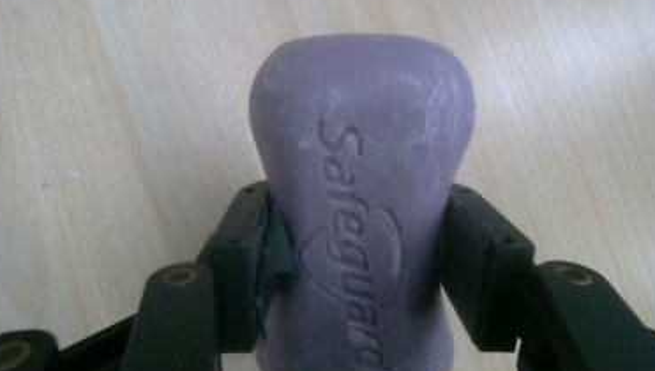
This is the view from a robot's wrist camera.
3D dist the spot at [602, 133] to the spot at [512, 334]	26.3cm
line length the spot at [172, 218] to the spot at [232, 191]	2.5cm
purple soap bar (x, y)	[361, 211]
